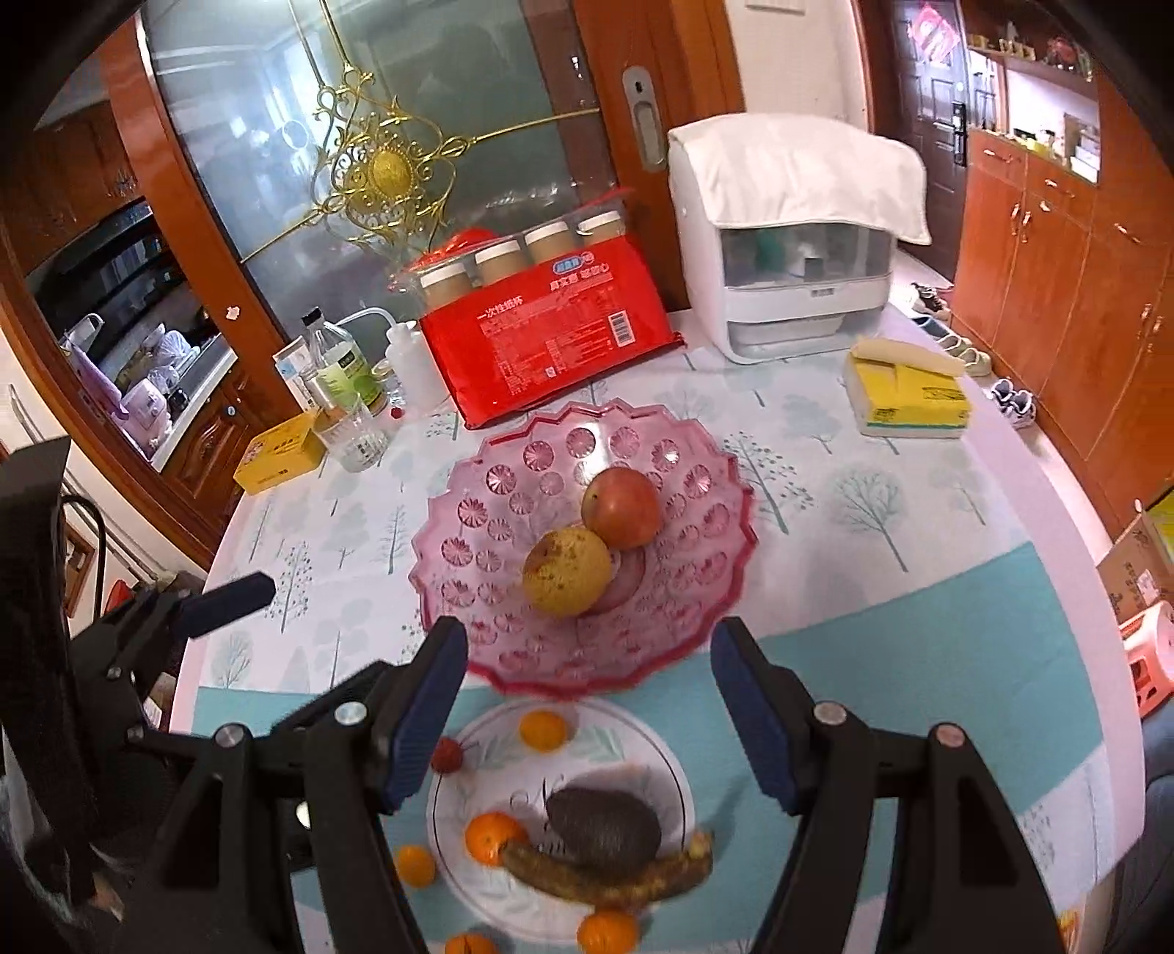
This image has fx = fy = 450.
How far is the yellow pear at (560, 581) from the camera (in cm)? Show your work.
Physical span ≈ 7.0 cm
Opposite edges: (540, 611), (593, 535)
Span in pixels = √((593 - 540)² + (611 - 535)²) = 93 px
Distance from the camera = focal length × physical span / span in pixels = 450 × 7.0 / 93 = 33.9 cm
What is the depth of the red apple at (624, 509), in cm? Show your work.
Physical span ≈ 7.0 cm
Opposite edges: (592, 480), (655, 537)
Span in pixels = √((655 - 592)² + (537 - 480)²) = 85 px
Distance from the camera = focal length × physical span / span in pixels = 450 × 7.0 / 85 = 37.1 cm
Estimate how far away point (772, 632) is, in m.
0.318
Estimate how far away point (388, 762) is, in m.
0.062
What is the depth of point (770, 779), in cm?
6.4
